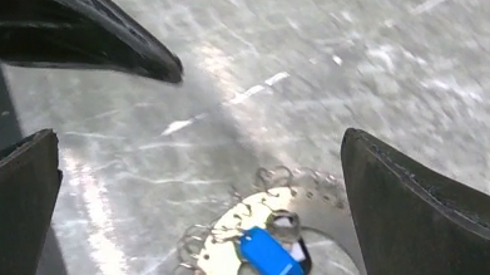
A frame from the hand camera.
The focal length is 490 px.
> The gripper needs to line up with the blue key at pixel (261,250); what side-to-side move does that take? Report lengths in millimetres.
35 to the right
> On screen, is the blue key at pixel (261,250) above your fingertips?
no
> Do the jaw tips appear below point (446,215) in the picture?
no
